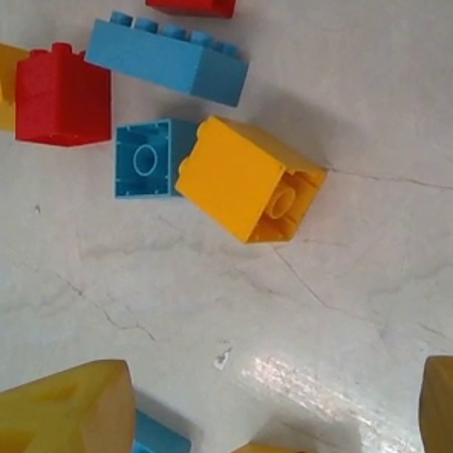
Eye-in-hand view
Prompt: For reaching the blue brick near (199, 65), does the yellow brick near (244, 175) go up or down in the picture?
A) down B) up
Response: B)

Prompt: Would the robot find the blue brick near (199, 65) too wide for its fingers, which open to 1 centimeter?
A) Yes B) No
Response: A)

